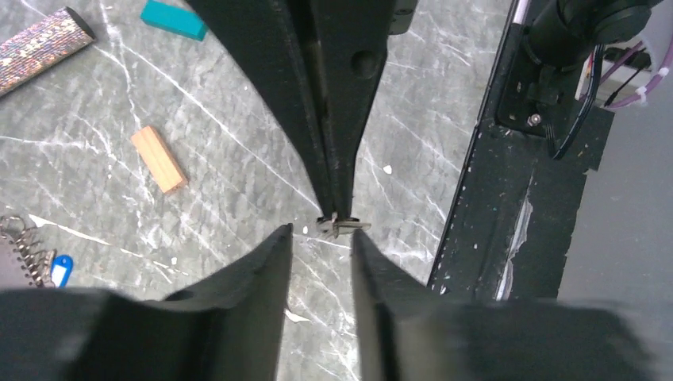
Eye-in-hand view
1. In the picture, is moving to the tan wooden block at x=146, y=139 from the centre a move towards or away from the left edge?
towards
2. Reading the photo row by row from the top, which of the tan wooden block at x=146, y=139 or the teal block at x=162, y=16 would you reach first?
the teal block
3. If the tan wooden block at x=146, y=139 were pushed a little toward the right edge of the frame, would it get farther from the centre?
no
4. If the image is revealed gradually from the bottom up, which of the teal block at x=162, y=16 or the tan wooden block at x=146, y=139 appears first?
the tan wooden block
5. After giving the photo a quarter turn to the right, is the gripper above or below the teal block at x=162, y=16?
below
